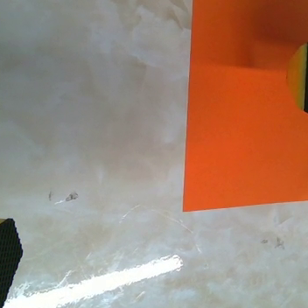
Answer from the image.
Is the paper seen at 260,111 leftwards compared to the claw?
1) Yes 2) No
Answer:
2
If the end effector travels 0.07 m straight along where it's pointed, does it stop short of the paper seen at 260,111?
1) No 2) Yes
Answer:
2
